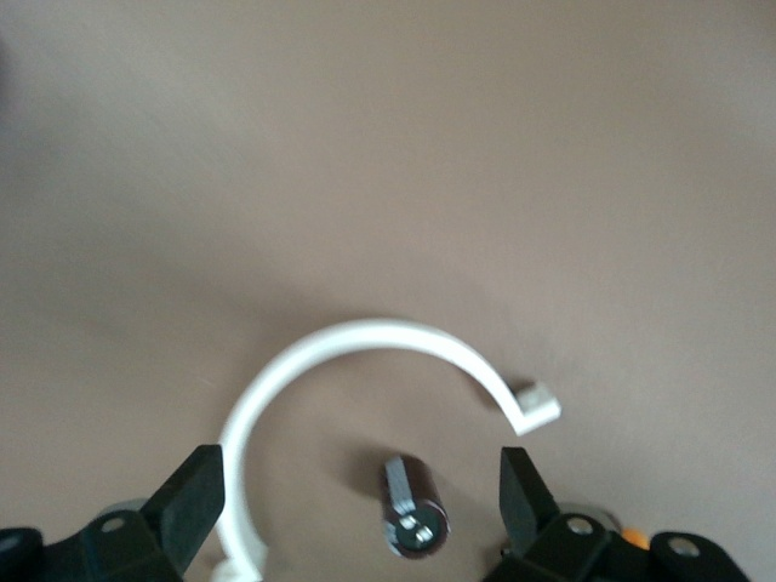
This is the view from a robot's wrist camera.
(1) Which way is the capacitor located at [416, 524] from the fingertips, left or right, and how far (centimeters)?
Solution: right: 2.1
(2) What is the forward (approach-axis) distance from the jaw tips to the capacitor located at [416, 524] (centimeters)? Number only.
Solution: 3.5
